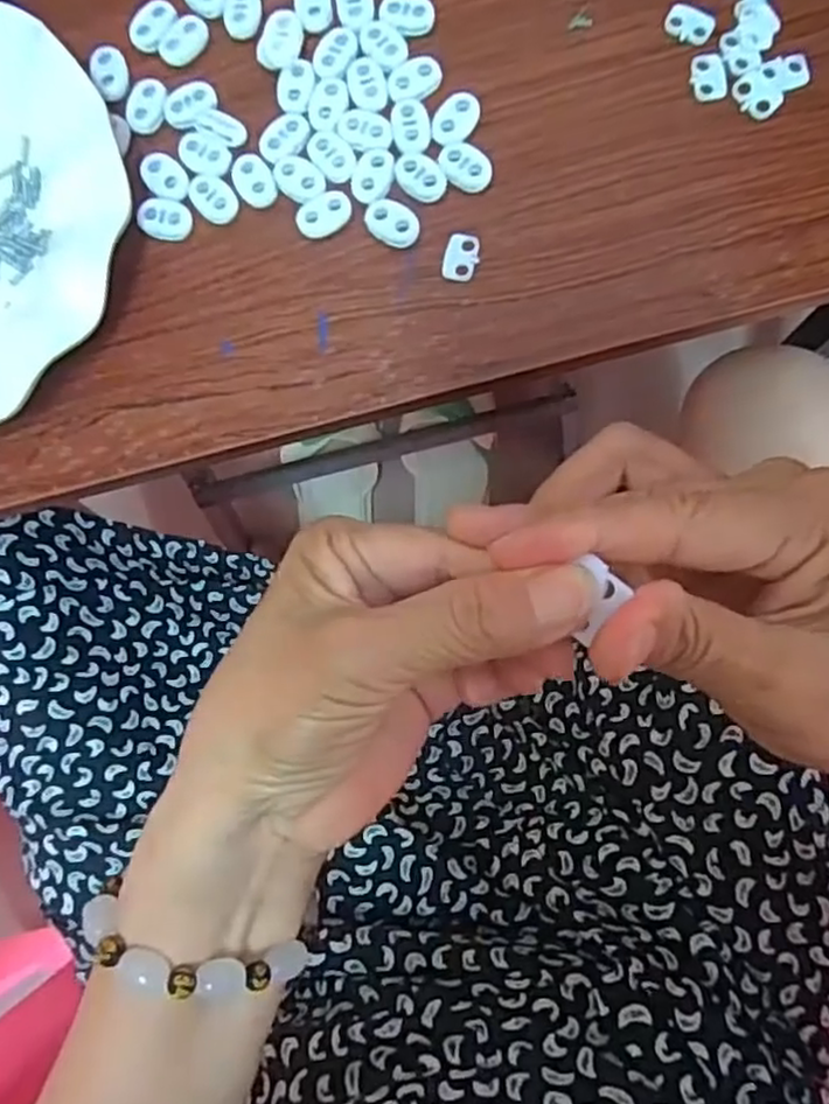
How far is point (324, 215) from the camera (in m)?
0.309
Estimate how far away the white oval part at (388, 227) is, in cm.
30.9
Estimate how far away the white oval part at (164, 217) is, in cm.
31.6
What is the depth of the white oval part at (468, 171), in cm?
30.9
